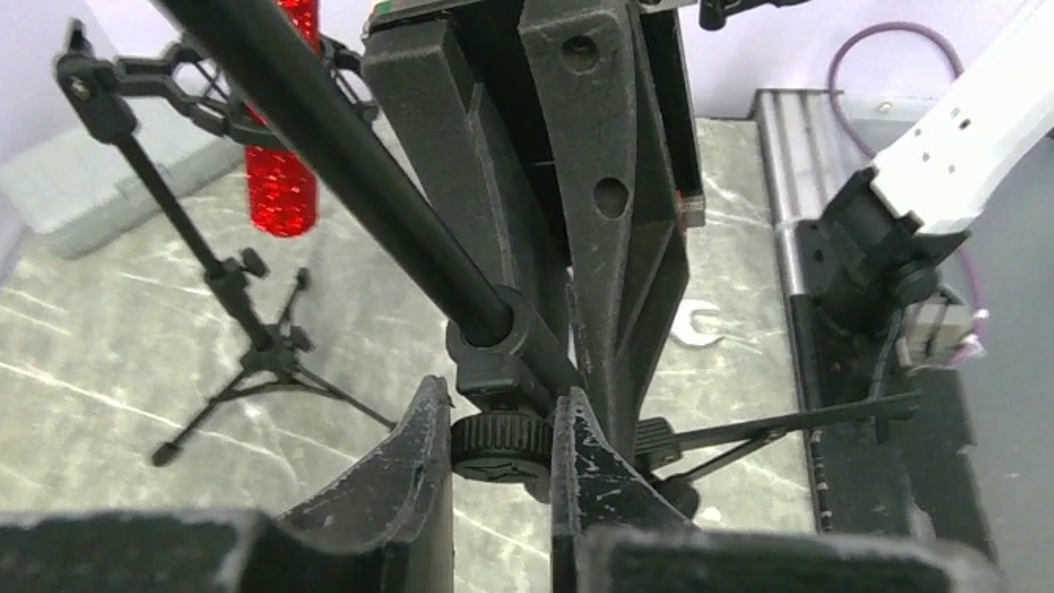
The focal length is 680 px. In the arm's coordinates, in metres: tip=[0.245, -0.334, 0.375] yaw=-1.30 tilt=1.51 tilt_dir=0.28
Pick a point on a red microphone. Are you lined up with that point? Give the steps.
Red microphone: at (293, 210)
Going straight down, the gripper lands at: (517, 398)
Gap right in the image ≈ -0.142 m
Gap up in the image ≈ 0.199 m
Image right, in the arm's axes = (cos(yaw), sin(yaw)) = (cos(-1.30), sin(-1.30)) = (0.267, -0.964)
Image up, in the arm's axes = (-sin(yaw), cos(yaw)) = (0.964, 0.267)
Move = gap right × image right + gap up × image up = -0.142 × (0.267, -0.964) + 0.199 × (0.964, 0.267) = (0.154, 0.190) m
New position = tip + move = (0.245, -0.334) + (0.154, 0.190) = (0.399, -0.144) m
Distance to move = √(0.154² + 0.190²) = 0.245 m
Lined up (within 0.02 m)? 0.245 ≥ 0.02, so no
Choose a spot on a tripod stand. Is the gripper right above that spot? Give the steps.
Tripod stand: at (85, 76)
Going straight down, the gripper lands at: (517, 398)
Gap right in the image ≈ -0.199 m
Gap up in the image ≈ 0.182 m
Image right, in the arm's axes = (cos(yaw), sin(yaw)) = (cos(-1.30), sin(-1.30)) = (0.267, -0.964)
Image up, in the arm's axes = (-sin(yaw), cos(yaw)) = (0.964, 0.267)
Move = gap right × image right + gap up × image up = -0.199 × (0.267, -0.964) + 0.182 × (0.964, 0.267) = (0.122, 0.240) m
New position = tip + move = (0.245, -0.334) + (0.122, 0.240) = (0.367, -0.094) m
Distance to move = √(0.122² + 0.240²) = 0.269 m
Lined up (within 0.02 m)? 0.269 ≥ 0.02, so no
